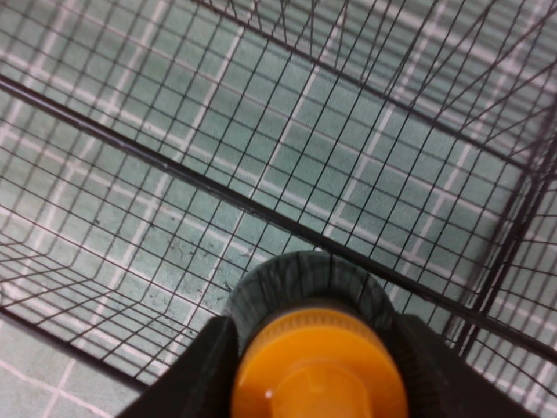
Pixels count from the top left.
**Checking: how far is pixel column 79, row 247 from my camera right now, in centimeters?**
roughly 29.7 centimeters

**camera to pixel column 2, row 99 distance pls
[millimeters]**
roughly 298 millimeters

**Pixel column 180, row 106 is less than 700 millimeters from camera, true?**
yes

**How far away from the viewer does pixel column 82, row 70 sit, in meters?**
roughly 0.296 meters

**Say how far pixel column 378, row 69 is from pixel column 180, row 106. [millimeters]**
roughly 111 millimeters

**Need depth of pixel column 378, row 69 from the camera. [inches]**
roughly 11.5 inches

